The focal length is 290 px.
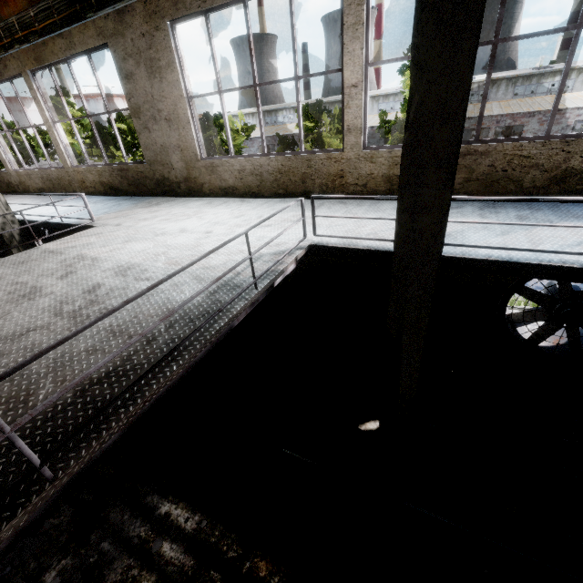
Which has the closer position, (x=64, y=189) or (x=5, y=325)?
(x=5, y=325)

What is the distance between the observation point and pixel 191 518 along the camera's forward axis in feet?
16.1

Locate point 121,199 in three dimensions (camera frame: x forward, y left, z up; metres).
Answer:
(8.80, 5.13, 2.76)

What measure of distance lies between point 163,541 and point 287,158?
735 centimetres

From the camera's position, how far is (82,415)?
76.1 inches

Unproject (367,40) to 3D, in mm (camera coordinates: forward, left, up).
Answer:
(4793, -1251, 4126)

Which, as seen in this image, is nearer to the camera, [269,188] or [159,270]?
[159,270]

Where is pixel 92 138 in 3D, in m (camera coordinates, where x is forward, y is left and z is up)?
(28.27, 19.30, 14.80)

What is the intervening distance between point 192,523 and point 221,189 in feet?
22.9

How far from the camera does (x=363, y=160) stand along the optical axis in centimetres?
565

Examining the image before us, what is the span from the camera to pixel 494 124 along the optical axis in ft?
67.6

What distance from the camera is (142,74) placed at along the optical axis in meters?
6.85

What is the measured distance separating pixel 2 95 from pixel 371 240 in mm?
13340

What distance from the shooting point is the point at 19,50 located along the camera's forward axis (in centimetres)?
820

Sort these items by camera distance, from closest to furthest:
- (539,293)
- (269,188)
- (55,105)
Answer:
1. (539,293)
2. (269,188)
3. (55,105)

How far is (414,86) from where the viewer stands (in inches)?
97.0

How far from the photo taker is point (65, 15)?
689 centimetres

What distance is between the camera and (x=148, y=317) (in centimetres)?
291

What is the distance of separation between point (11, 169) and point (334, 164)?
43.9ft

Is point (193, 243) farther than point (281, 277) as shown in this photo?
Yes

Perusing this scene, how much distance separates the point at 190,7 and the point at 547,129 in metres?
6.71

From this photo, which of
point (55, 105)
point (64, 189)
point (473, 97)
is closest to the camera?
point (64, 189)

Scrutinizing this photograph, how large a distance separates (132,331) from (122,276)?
1.46m
